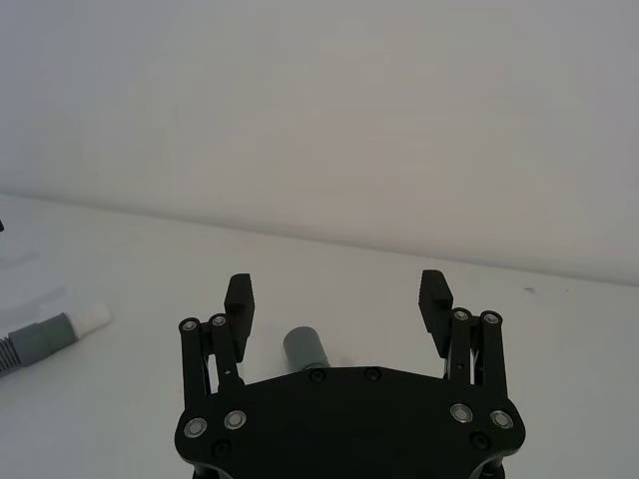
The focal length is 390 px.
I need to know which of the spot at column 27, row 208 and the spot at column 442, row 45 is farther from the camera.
the spot at column 27, row 208
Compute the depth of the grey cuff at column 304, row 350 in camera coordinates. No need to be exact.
~269 millimetres
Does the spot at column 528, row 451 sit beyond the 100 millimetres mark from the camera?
yep
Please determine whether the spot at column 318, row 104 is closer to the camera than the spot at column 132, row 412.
nope
